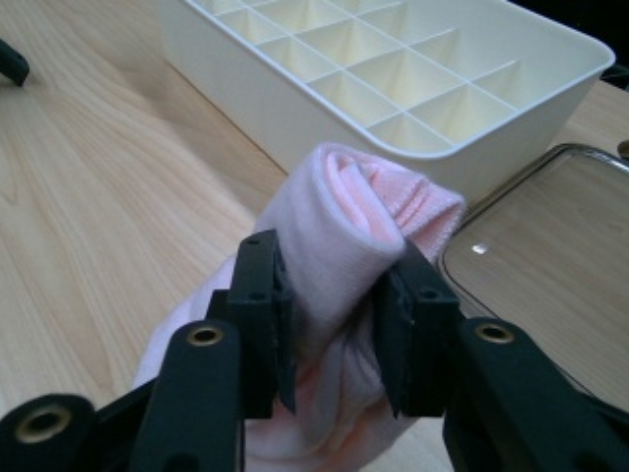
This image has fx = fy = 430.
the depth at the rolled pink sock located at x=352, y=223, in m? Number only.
0.085
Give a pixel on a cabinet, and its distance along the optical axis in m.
not found
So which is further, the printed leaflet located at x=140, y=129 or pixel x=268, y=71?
no printed leaflet visible
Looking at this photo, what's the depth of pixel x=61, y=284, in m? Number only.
0.216
